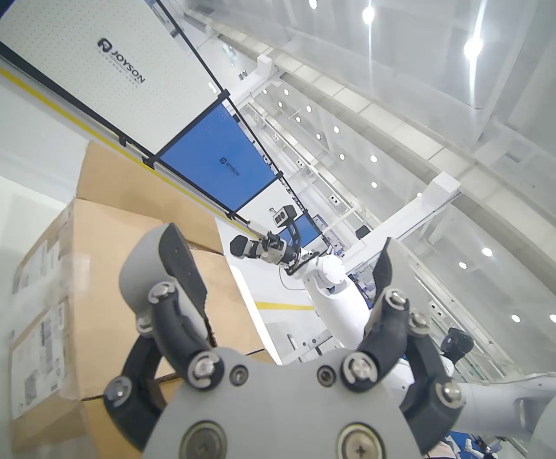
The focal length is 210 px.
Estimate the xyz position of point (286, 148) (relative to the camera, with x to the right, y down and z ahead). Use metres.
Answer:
(0.102, -2.747, 7.026)

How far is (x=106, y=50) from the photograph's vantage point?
147.1cm

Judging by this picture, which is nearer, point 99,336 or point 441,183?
point 99,336

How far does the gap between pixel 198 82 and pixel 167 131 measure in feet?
1.89

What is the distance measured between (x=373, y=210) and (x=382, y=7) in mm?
4754

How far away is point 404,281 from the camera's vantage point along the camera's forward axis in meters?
0.09

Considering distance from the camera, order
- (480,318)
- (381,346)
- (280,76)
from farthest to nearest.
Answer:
(280,76), (480,318), (381,346)

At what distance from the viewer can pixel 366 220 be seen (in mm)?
6528

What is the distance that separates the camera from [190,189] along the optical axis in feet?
9.05

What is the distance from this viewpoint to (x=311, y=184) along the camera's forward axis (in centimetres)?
699.2

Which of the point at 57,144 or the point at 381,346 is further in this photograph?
the point at 57,144

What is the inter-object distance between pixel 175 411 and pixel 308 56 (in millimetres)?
7728

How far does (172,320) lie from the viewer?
0.232ft

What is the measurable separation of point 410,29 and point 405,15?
0.26 m

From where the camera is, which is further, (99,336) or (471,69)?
(471,69)

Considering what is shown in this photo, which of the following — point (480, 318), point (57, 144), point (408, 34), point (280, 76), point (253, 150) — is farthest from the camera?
point (280, 76)

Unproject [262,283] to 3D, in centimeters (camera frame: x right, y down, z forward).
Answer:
(-29.5, 78.3, 300.7)

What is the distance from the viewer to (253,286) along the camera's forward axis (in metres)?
2.72

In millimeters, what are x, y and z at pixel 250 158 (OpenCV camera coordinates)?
(-449, -996, 2886)

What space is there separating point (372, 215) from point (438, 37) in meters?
4.29

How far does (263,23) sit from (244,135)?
6146mm

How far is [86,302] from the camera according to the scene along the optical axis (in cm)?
18.7

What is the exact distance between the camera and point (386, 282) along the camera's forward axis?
9.6 cm
